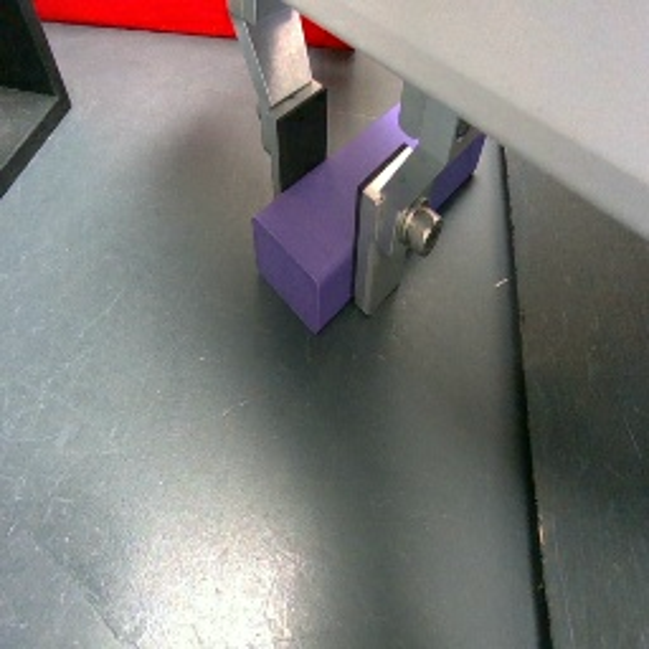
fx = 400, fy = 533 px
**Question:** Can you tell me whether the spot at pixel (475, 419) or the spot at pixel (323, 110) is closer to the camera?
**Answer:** The spot at pixel (475, 419), it seems.

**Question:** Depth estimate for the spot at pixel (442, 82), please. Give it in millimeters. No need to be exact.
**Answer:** About 69 millimetres.

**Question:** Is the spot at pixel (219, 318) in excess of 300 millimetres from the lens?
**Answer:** no

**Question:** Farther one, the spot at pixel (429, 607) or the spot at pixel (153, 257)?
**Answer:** The spot at pixel (153, 257) is deeper.

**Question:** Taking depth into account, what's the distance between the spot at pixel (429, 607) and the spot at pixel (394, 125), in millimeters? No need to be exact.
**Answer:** I'd say 140 millimetres.

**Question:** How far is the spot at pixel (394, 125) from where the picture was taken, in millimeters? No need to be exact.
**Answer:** I'd say 173 millimetres.

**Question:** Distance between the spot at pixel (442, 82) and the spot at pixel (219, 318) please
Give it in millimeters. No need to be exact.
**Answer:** Looks like 93 millimetres.

